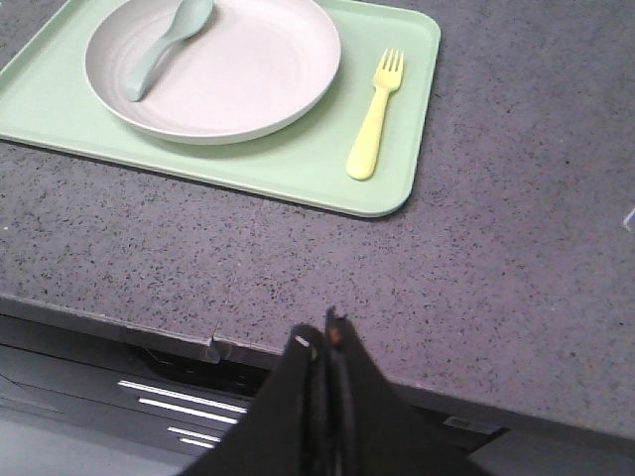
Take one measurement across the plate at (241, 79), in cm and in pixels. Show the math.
Actual size ≈ 21.1 cm
Edges: (85, 72), (335, 72)
Size in the image = 335 − 85 = 250 px
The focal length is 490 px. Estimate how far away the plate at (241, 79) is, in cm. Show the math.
Distance from the camera = focal length × actual size ÷ size in the image = 490 × 21.1 ÷ 250 = 41.4 cm
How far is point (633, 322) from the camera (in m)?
0.331
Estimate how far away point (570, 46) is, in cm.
49.8
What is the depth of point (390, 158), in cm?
40.6
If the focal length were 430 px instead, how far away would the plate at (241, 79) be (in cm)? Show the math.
Distance from the camera = focal length × actual size ÷ size in the image = 430 × 21.1 ÷ 250 = 36.3 cm
